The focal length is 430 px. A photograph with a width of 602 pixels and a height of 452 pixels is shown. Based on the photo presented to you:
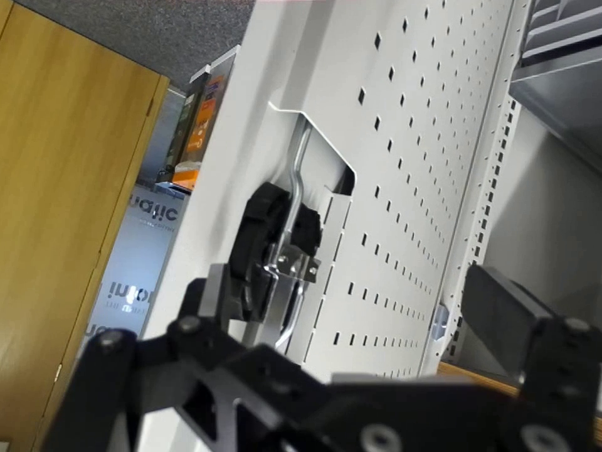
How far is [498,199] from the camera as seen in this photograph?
32.65 inches

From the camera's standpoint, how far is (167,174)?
90.06 inches

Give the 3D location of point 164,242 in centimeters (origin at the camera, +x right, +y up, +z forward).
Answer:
(-93.2, -10.9, 285.3)

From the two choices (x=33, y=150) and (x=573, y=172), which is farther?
(x=33, y=150)

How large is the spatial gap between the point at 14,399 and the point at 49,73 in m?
1.81

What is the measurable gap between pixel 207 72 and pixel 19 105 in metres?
1.03

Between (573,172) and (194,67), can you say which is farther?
(194,67)

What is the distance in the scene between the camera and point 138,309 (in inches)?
108.20

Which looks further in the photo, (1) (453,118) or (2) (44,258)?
(2) (44,258)

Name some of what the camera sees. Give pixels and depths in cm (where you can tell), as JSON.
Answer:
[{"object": "open grey cabinet door", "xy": [398, 263], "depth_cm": 52.0}, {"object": "black latch mechanism", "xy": [248, 257]}]

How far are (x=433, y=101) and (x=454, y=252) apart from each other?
31.6 cm

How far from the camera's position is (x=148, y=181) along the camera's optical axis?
276.9 cm

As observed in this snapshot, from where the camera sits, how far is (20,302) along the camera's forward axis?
7.240ft

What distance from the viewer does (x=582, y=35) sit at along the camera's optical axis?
746mm

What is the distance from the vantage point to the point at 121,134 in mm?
2494

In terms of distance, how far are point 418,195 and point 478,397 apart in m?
0.47

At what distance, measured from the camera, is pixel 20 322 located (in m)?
2.21

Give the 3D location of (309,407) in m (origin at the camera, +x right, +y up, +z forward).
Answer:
(0.001, -0.035, 0.082)
